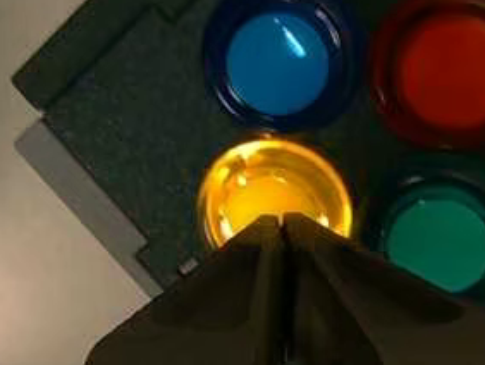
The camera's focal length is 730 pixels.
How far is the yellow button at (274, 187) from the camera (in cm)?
15.6
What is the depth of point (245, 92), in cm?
14.4
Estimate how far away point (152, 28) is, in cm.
15.3
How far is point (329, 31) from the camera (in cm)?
14.1
